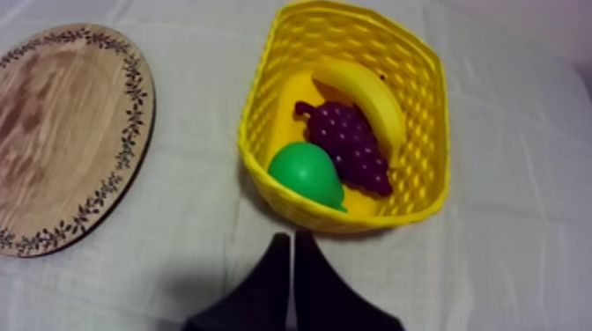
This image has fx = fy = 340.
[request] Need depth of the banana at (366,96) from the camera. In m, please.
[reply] 0.321
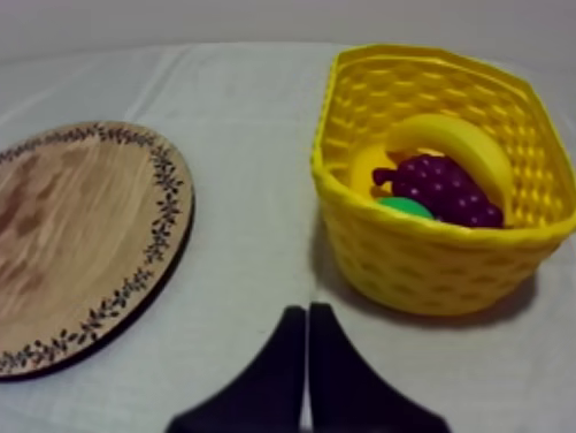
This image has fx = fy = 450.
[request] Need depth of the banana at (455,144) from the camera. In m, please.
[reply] 0.330
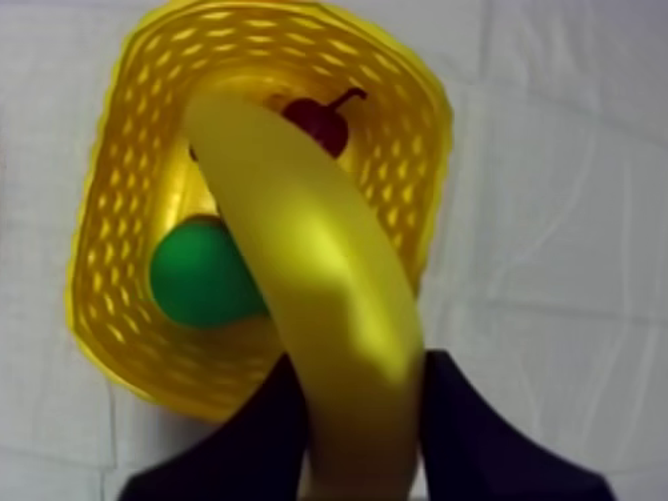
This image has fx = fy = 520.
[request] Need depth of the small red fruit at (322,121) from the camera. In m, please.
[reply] 0.309
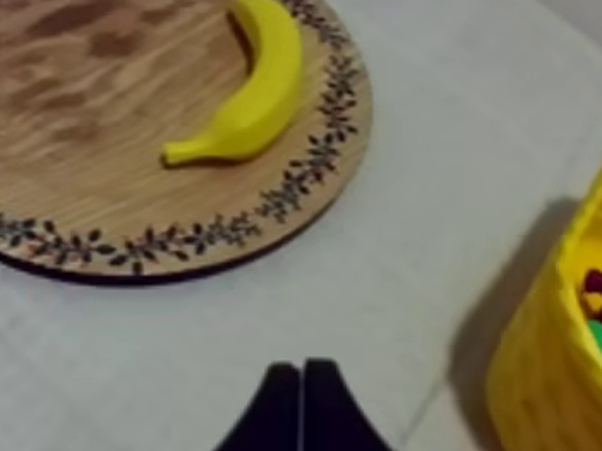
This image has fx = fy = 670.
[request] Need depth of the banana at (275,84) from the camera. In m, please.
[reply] 0.358
